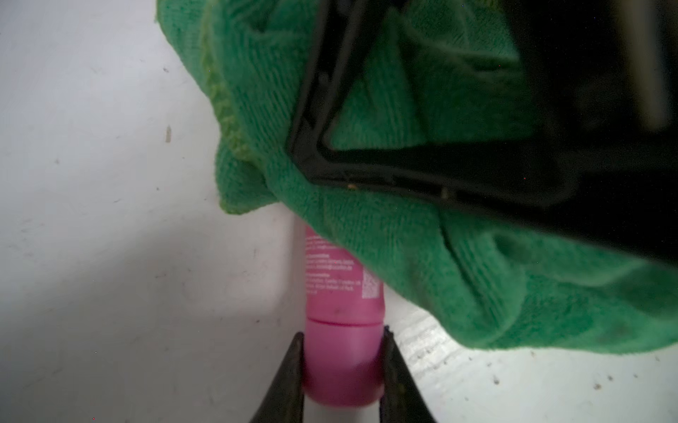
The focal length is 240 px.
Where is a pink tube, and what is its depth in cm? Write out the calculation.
Position in the image: (344, 293)
Edge pixels: (306, 316), (383, 317)
Apparent size = √((383 − 306)² + (317 − 316)²) = 77 px
Actual size ≈ 2.8 cm
Distance = focal length × actual size ÷ apparent size = 240 × 2.8 ÷ 77 = 8.7 cm
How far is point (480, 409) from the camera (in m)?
0.10
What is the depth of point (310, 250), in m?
0.09
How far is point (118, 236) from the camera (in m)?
0.10
